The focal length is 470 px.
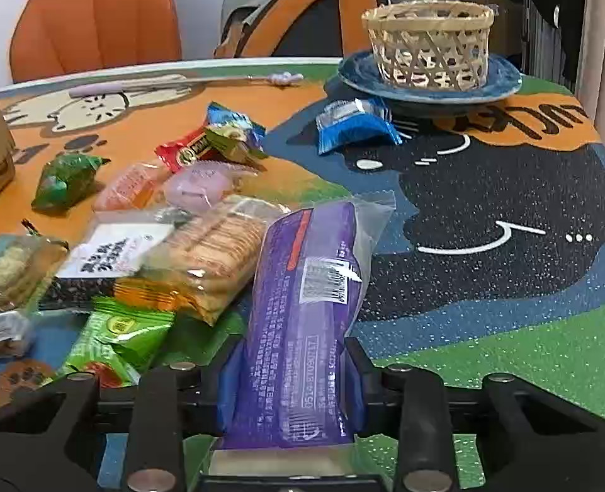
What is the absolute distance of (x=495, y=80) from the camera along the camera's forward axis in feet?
1.155

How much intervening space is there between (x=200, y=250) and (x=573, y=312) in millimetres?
176

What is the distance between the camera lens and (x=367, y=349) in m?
0.196

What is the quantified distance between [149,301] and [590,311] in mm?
202

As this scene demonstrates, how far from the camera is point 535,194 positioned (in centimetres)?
27.2

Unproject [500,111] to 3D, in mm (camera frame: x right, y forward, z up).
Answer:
(171, 370, 115)

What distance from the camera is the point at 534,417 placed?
7.7cm

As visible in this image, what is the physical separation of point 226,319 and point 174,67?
1.556 ft

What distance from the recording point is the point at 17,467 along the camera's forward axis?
5.3 cm

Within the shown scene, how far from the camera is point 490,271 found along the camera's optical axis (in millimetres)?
224

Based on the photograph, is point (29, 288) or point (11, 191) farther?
point (11, 191)

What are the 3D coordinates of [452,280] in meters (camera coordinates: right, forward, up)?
(0.074, 0.223, -0.017)

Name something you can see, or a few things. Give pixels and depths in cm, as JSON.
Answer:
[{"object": "backpack", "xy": [310, 13], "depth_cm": 75.5}, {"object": "long purple packet", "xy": [310, 284], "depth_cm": 14.0}, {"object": "blue plate", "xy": [357, 73], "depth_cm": 38.3}, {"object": "orange chair", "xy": [96, 19], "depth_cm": 105.3}, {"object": "woven basket", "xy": [429, 45], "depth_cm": 32.5}]

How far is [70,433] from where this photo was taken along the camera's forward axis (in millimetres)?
66

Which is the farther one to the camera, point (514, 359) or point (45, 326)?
point (45, 326)

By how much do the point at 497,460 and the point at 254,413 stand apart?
0.190 ft

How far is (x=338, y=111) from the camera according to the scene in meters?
0.327

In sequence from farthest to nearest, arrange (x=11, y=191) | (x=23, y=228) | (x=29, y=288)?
(x=11, y=191) → (x=23, y=228) → (x=29, y=288)
